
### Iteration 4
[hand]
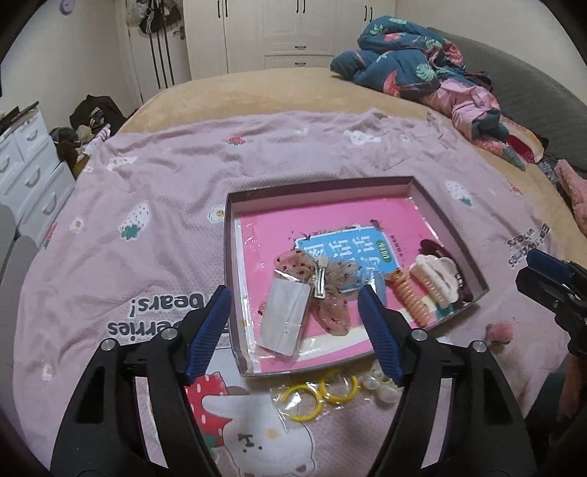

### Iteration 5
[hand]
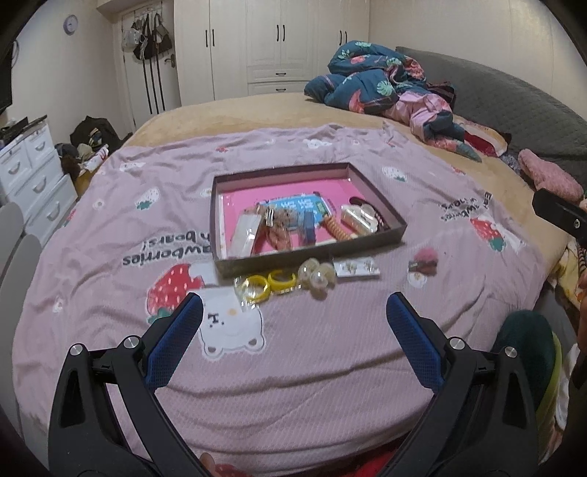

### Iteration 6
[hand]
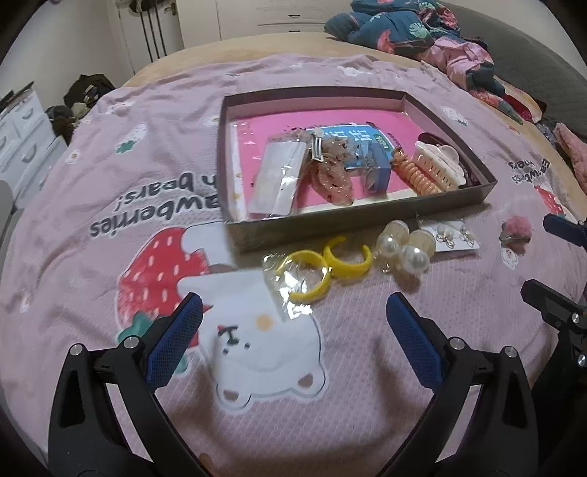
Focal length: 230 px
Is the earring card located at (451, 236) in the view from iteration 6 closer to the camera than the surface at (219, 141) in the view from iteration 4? yes
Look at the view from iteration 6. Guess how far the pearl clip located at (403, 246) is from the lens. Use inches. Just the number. 5.8
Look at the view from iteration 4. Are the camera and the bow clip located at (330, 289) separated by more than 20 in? no
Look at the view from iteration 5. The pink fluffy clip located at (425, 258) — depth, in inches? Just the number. 11.5
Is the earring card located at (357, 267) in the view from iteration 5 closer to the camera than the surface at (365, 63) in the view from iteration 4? yes
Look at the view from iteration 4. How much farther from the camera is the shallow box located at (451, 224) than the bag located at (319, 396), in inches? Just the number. 4.3
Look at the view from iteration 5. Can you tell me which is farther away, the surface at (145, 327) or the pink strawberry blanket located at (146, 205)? pink strawberry blanket located at (146, 205)
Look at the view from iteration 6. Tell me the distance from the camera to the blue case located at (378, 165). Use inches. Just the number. 7.4
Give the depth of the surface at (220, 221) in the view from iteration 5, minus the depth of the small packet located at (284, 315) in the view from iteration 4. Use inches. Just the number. 7.2
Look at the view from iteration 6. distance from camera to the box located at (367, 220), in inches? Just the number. 6.6
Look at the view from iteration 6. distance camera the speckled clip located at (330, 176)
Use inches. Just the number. 7.8
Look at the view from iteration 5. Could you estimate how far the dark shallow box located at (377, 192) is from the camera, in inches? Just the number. 16.2
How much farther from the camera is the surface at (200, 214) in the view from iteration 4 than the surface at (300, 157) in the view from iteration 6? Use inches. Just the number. 4.8
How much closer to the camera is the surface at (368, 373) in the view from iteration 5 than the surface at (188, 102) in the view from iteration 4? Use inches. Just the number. 21.7
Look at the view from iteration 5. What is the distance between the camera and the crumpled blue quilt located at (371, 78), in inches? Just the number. 39.5
